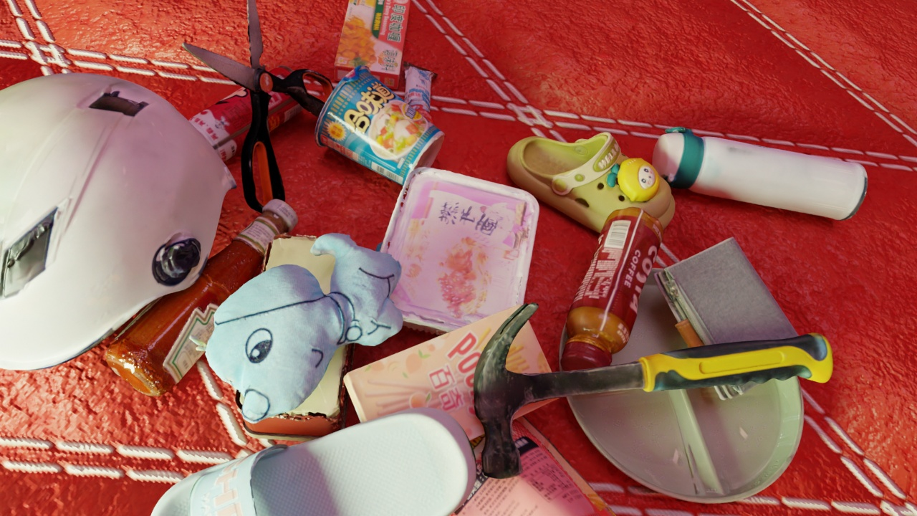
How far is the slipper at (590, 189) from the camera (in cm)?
70.2
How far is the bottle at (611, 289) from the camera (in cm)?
60.0
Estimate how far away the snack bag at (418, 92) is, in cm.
77.2
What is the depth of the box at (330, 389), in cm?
55.9
